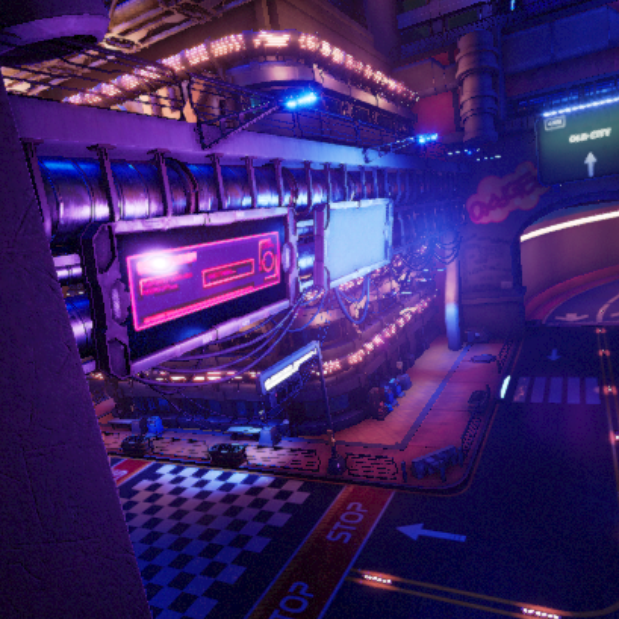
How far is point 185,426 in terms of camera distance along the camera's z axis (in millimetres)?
35482

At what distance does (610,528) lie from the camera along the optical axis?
702 inches

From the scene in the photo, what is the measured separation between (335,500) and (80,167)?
61.9 ft

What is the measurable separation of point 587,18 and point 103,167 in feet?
139

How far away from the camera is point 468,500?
69.8ft

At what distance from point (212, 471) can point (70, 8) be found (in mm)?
24619

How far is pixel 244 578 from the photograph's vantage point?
62.3 ft

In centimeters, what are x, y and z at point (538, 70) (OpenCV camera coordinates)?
(1914, -1985, 4007)

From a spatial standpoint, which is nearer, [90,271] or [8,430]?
[8,430]

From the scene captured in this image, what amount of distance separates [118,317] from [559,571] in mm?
16809

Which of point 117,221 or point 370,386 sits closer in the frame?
point 117,221

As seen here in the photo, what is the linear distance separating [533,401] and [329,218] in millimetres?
20874

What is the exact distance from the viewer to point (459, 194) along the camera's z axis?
131 feet

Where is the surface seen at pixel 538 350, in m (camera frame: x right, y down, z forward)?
(19.24, 3.48, 39.51)

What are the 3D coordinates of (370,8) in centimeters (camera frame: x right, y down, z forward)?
(567, -2737, 4489)

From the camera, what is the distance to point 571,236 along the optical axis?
60.1m

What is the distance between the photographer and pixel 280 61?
89.3 ft

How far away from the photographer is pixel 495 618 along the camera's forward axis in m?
14.9

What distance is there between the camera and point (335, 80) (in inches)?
1212

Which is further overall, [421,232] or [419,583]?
[421,232]

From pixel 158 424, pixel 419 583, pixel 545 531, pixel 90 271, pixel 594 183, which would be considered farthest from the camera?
pixel 594 183

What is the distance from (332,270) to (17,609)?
13630 mm

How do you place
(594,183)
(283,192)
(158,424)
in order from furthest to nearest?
(594,183) → (158,424) → (283,192)
